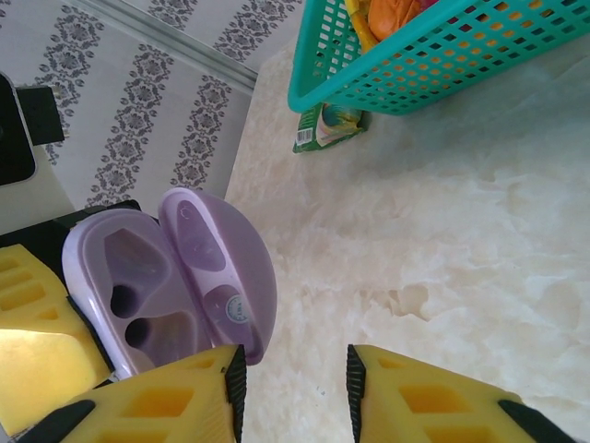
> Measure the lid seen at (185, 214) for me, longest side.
Estimated 4.4 centimetres.
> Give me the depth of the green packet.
The camera is 42.6 centimetres from the green packet.
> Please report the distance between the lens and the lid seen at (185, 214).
9.6 centimetres, roughly.
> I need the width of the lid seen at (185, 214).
Approximately 2.3 centimetres.
